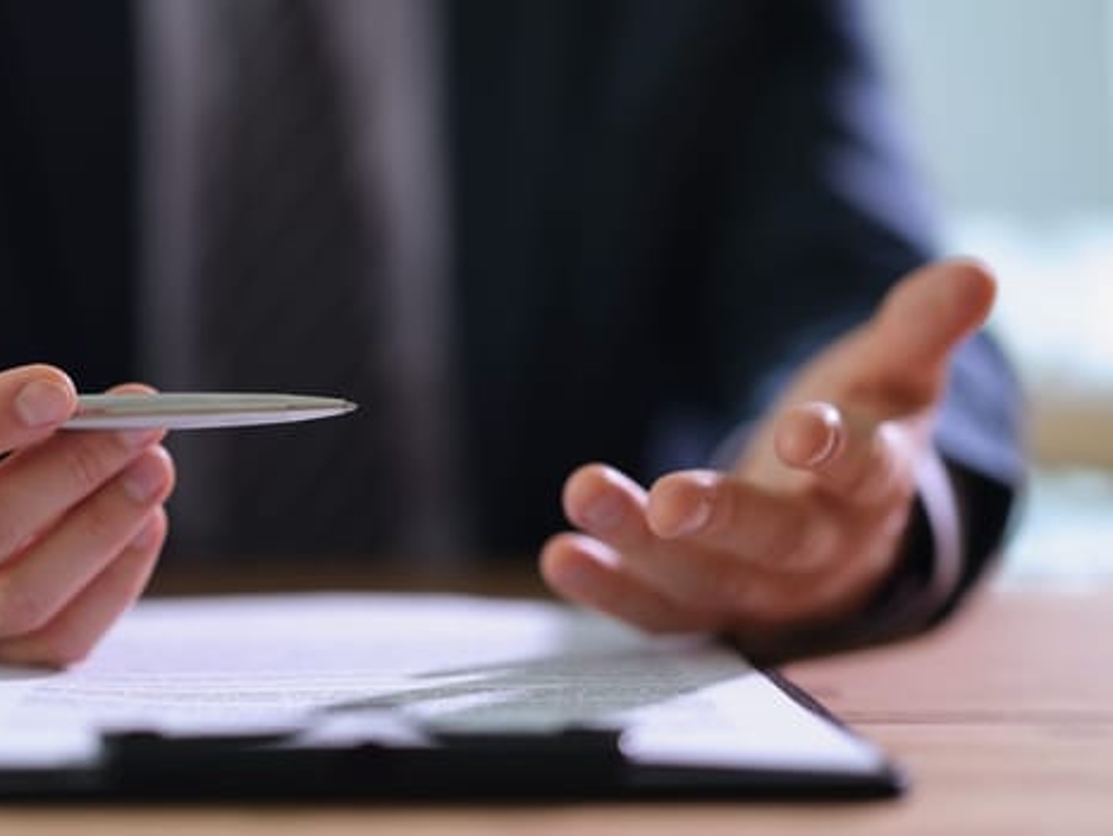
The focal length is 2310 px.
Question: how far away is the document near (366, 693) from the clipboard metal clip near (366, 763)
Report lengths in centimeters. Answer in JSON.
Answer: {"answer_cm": 6.7}

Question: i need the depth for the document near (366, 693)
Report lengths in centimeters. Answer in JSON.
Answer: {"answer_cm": 54.1}

